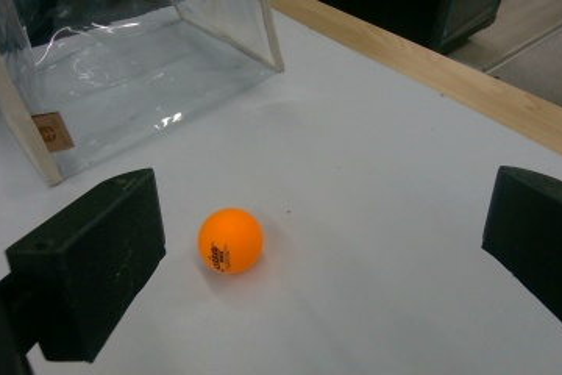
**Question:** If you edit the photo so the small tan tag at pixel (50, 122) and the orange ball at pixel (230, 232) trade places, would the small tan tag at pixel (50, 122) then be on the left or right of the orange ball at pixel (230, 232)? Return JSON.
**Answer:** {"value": "right"}

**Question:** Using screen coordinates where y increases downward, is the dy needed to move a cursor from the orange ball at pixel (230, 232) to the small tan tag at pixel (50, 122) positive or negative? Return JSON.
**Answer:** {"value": "negative"}

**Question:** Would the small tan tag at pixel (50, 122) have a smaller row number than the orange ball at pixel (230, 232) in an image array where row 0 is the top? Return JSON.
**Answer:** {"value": "yes"}

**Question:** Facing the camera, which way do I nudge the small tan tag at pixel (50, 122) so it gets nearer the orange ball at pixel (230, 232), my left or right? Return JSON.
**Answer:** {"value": "left"}

